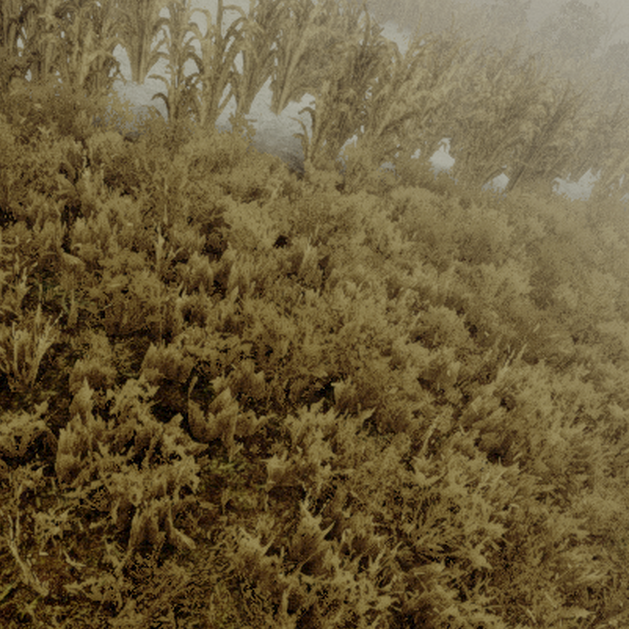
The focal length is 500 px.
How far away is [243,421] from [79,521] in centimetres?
109

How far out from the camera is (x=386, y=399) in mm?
3650

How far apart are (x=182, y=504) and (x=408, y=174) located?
5619 millimetres

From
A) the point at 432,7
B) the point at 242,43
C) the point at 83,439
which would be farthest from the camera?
the point at 432,7

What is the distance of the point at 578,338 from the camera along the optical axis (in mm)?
6138

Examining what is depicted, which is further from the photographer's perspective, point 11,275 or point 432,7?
point 432,7

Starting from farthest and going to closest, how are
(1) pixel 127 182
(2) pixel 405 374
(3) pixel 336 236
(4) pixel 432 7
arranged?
(4) pixel 432 7 → (3) pixel 336 236 → (1) pixel 127 182 → (2) pixel 405 374

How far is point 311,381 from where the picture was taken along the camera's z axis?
396 centimetres

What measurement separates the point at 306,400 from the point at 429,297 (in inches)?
85.1

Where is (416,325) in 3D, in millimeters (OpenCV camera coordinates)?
(1058, 120, 5140)

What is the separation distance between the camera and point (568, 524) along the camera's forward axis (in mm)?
3324

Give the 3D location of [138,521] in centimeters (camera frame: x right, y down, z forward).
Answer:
(-90, 107, 259)

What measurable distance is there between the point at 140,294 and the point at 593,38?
26.9 meters

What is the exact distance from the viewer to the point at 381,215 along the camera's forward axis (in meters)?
5.25

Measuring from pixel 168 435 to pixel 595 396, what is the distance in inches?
146

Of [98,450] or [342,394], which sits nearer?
[98,450]

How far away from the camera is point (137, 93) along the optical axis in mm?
7294

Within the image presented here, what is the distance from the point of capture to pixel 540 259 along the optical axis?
6375 millimetres

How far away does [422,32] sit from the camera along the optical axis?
19270mm

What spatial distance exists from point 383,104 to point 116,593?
6.43 metres

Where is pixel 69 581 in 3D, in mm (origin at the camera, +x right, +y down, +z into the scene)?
(-1212, 1329, 2509)

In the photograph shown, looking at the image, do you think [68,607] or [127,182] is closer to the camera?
[68,607]

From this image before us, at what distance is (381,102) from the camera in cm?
687
